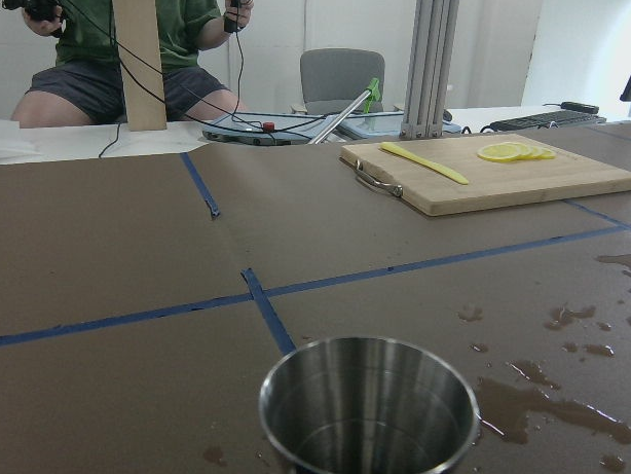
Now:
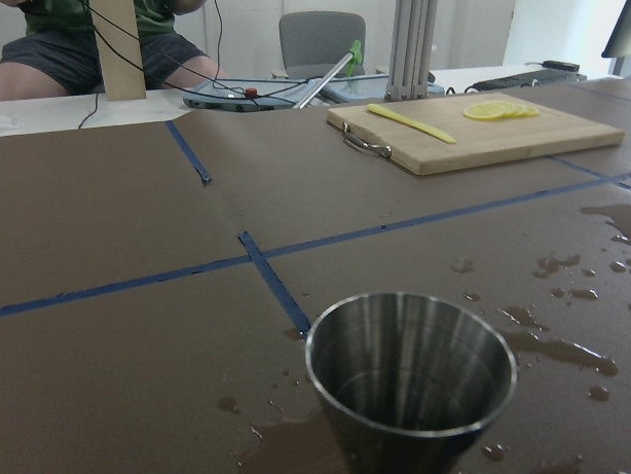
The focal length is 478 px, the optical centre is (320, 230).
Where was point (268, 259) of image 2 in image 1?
[270, 298]
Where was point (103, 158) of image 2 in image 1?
[115, 188]
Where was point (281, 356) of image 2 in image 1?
hidden
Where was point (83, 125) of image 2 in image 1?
[103, 155]
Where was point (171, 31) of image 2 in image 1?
[194, 65]
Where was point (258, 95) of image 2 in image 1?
[275, 129]
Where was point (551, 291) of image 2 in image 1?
[564, 345]
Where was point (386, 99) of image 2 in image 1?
[401, 137]
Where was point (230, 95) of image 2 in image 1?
[248, 128]
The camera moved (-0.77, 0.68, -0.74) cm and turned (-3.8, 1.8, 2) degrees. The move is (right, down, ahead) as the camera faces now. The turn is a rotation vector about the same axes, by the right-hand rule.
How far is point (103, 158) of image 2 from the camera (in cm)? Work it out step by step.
Same point in image 1: (115, 188)
Lens distortion: small
With the camera's turn undone = (115, 188) rotated by (3.8, -1.8, -2) degrees = (93, 163)
Disparity in x = 93 - 103 = -10 px
Pixels from centre = 93 - 320 = -227 px
Depth = (focal length * move right - pixels from centre * move ahead) / disparity = (478 * (-0.77) - (-227) * (-0.74)) / (-10) = (-368.06 - 167.98) / (-10) = -536.04 / (-10) = 53.6 cm
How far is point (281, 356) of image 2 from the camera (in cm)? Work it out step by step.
Same point in image 1: hidden, so can't triangulate
Depth by eye ≈ 27.4 cm
